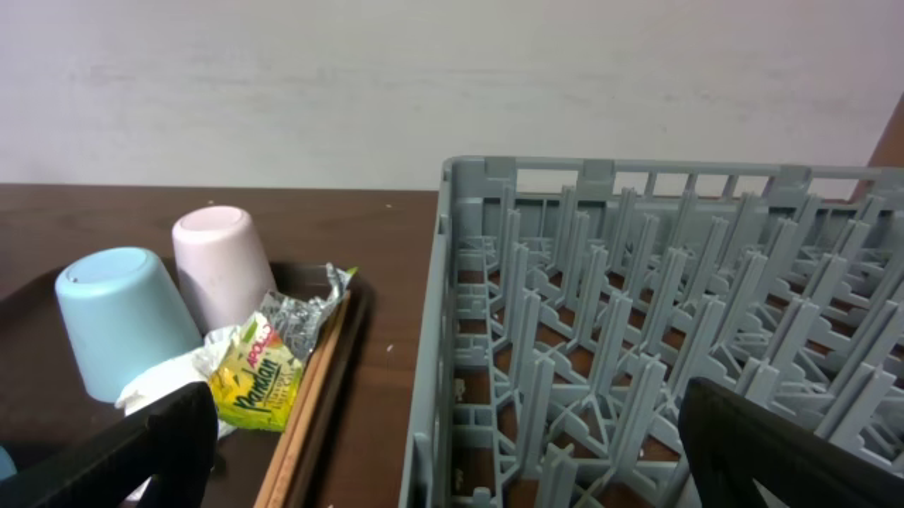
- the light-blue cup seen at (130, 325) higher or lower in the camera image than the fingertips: higher
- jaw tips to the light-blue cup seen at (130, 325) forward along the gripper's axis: 16cm
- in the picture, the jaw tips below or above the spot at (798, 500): above
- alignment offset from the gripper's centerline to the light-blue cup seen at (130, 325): left: 20cm and down: 9cm
